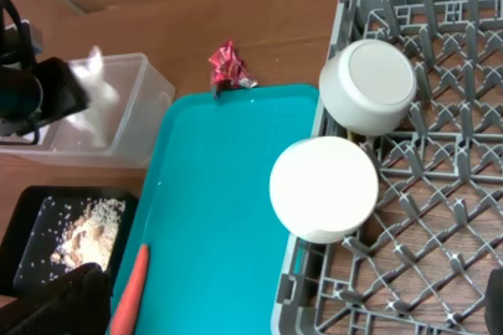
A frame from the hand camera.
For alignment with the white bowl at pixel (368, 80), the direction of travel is right.
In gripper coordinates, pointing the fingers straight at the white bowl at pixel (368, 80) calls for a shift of 3.1 inches to the right and 2.2 inches down.
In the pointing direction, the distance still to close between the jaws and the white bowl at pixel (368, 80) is 14.3 inches.
